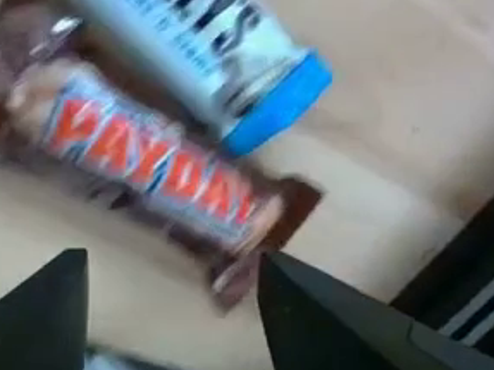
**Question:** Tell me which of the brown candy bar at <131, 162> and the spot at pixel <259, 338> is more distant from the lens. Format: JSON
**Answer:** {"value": "spot at pixel <259, 338>"}

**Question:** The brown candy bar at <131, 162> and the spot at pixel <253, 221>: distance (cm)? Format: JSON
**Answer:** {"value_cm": 3.8}

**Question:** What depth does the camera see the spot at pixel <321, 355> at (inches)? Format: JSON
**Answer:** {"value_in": 3.3}

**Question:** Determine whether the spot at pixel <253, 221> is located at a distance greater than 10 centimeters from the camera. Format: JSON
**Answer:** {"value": true}

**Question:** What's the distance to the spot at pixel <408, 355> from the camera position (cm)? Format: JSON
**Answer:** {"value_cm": 7.0}

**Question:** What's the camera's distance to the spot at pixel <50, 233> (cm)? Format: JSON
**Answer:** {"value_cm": 15.5}

